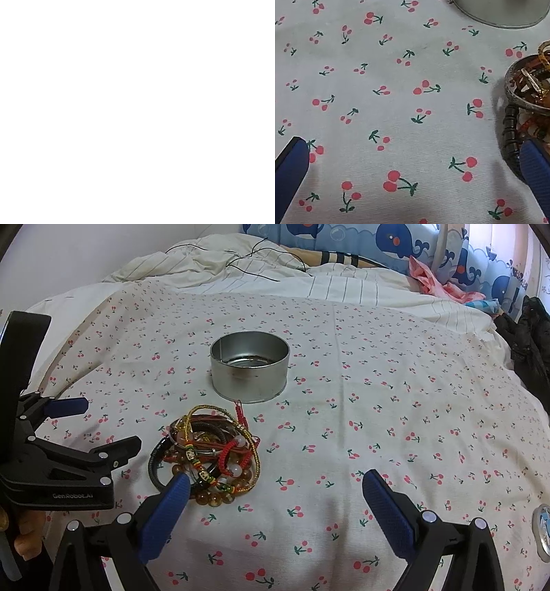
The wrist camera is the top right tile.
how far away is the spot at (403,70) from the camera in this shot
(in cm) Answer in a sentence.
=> In this image, the depth of the spot at (403,70) is roughly 19 centimeters.
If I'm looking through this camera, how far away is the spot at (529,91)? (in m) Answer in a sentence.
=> The depth of the spot at (529,91) is 0.14 meters.
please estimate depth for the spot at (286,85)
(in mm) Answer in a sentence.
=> The estimated depth of the spot at (286,85) from the camera is 201 millimeters.
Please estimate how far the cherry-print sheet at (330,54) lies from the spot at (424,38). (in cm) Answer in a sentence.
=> As the crow flies, the cherry-print sheet at (330,54) to the spot at (424,38) is 8 centimeters.
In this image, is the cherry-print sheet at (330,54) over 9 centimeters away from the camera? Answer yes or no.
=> Yes
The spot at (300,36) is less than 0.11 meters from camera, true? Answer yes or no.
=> No
